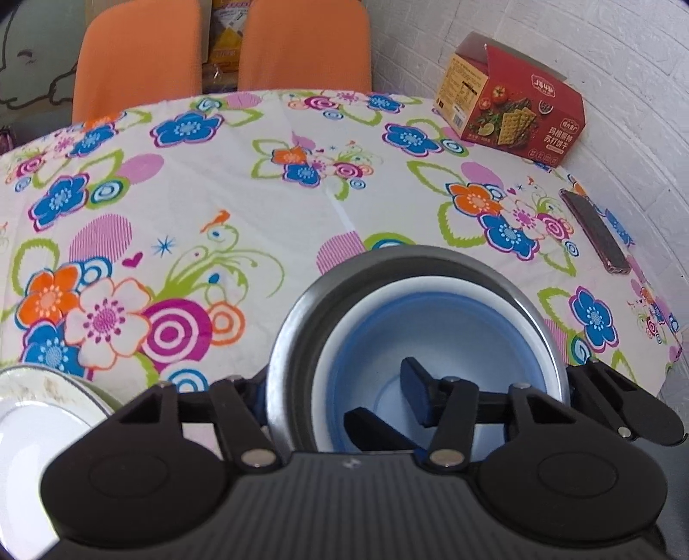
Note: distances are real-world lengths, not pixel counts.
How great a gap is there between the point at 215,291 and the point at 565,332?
0.297 metres

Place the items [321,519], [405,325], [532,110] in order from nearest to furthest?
[321,519]
[405,325]
[532,110]

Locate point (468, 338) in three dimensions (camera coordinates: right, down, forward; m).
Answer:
(0.055, 0.025, 0.150)

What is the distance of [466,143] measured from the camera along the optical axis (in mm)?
419

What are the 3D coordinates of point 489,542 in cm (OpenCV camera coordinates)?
(2.2, 4.1, 3.6)

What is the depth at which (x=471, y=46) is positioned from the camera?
374 mm

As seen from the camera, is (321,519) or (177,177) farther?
(177,177)

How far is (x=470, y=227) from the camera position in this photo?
0.302 meters

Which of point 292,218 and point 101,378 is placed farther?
point 292,218

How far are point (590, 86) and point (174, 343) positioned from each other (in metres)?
0.689

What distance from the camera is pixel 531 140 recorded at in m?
0.426

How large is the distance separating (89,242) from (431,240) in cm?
29.5

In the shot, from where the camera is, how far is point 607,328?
0.894 feet

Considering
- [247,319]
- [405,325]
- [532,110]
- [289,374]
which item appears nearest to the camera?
[289,374]

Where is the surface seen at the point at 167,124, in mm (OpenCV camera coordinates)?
(-225, -194, 299)

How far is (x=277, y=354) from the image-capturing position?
0.112 metres

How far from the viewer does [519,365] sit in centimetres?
14.0

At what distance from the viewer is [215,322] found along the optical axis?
0.187 meters

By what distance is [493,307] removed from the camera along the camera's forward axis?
5.59 inches

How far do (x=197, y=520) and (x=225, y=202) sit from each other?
0.250 meters

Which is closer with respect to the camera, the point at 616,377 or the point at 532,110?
the point at 616,377

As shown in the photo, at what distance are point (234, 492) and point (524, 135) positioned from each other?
54.4cm

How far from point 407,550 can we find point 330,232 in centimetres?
23.3
